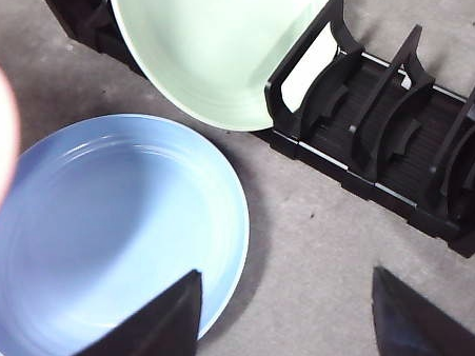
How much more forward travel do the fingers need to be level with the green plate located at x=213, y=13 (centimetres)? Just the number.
27.4
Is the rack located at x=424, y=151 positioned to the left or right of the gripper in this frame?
right
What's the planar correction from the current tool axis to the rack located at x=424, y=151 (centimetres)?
11.2 right and 5.1 down
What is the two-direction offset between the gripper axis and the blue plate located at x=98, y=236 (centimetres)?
14.0 left and 10.4 down
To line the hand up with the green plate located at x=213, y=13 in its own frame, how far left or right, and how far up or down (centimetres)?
5.4 left and 5.3 up
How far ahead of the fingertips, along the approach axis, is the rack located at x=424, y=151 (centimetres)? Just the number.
25.6
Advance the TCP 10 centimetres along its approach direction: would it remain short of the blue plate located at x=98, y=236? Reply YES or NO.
YES
